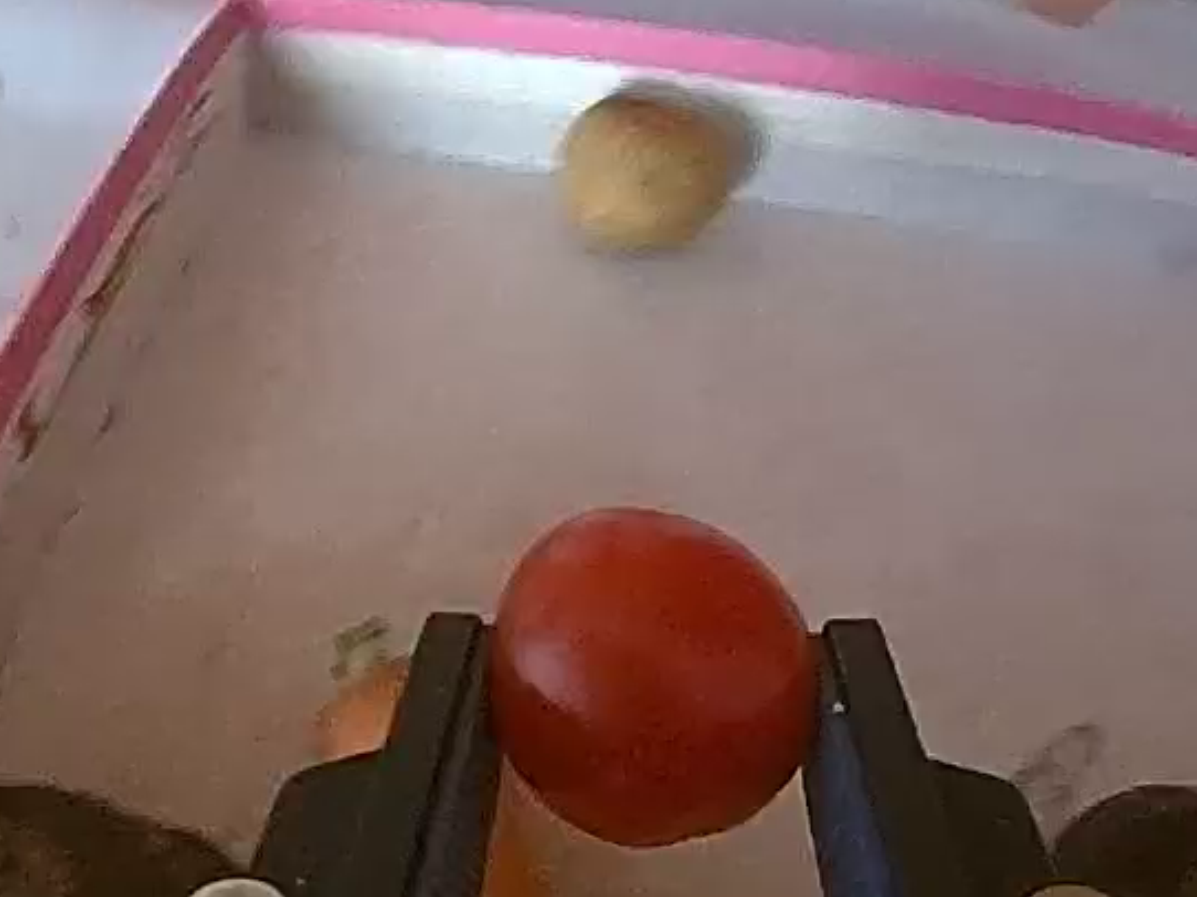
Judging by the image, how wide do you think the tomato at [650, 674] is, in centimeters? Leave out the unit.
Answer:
2.7
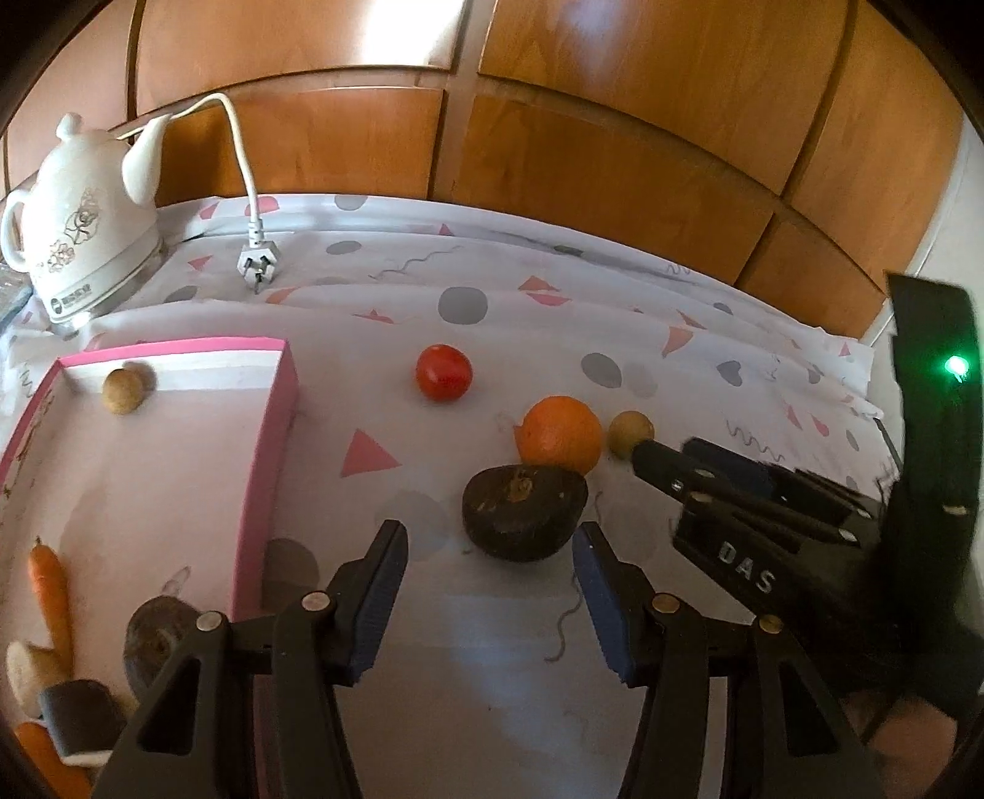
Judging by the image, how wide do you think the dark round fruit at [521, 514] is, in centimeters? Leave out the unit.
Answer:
4.5
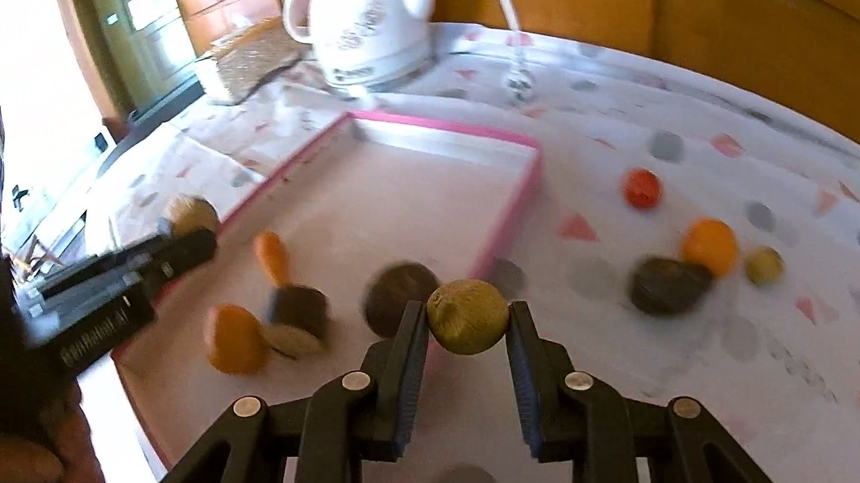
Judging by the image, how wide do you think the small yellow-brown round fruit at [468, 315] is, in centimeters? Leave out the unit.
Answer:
2.5
